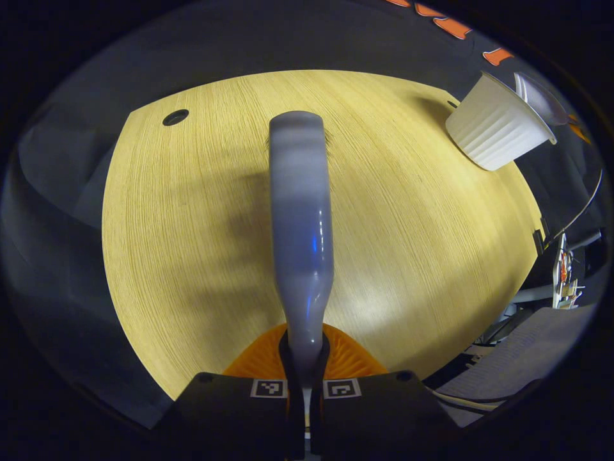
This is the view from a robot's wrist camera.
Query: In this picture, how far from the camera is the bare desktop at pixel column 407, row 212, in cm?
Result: It's about 23.5 centimetres away.
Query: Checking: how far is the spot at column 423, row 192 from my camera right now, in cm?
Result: Around 24.8 centimetres.
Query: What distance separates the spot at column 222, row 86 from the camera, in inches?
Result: I'd say 10.8 inches.
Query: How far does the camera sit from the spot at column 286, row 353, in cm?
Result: 9.5 centimetres or so.
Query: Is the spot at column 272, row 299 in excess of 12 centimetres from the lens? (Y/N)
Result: Y
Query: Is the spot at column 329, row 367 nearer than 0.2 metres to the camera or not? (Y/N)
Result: Y
